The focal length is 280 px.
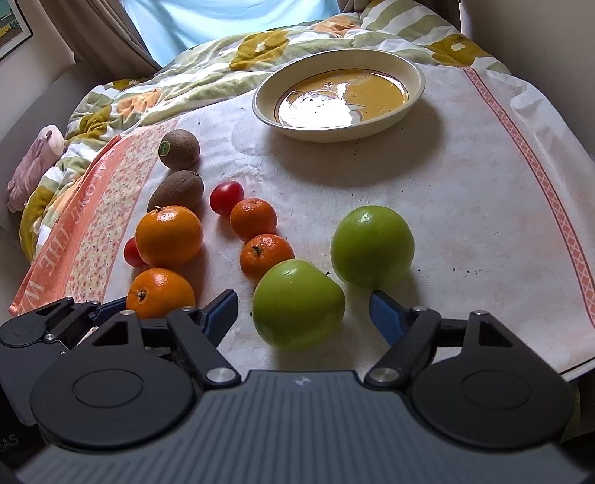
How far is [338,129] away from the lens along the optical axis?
0.229 metres

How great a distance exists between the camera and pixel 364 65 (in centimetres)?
32.8

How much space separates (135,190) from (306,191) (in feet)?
0.808

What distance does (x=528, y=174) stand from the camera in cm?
19.3

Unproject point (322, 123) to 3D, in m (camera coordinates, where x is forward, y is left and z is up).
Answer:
(0.285, -0.023, 0.115)

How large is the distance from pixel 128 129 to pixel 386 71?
1.034 metres

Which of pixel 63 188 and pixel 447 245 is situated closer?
pixel 447 245

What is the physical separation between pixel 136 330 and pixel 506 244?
0.231 meters

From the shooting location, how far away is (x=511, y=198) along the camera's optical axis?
0.187m

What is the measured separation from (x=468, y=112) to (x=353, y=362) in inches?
11.09

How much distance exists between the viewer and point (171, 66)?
1.159 m

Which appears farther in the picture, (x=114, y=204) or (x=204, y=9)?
(x=204, y=9)

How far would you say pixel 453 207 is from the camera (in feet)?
0.652

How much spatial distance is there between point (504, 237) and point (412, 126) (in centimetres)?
14.9

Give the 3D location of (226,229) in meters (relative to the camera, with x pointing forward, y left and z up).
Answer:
(0.246, 0.067, 0.001)

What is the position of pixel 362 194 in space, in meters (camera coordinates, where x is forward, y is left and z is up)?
(0.229, -0.052, 0.030)

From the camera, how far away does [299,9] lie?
114.3 cm

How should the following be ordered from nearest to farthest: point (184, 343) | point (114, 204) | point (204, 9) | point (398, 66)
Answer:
point (184, 343) < point (398, 66) < point (114, 204) < point (204, 9)

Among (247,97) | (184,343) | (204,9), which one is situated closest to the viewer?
(184,343)

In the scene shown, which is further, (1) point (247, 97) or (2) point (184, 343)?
(1) point (247, 97)

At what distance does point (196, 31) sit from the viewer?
1.225 m

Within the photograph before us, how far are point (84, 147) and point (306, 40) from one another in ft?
3.129

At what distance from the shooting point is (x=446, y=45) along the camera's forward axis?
0.650 m
